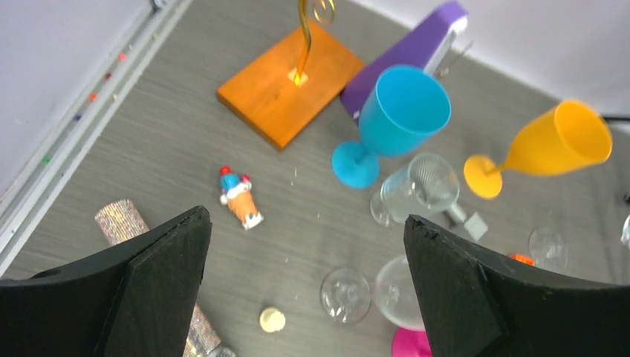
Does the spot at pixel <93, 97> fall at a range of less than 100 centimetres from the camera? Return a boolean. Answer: True
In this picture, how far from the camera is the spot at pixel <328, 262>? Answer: 41.3 centimetres.
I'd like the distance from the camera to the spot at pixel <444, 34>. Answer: 34.3 centimetres.
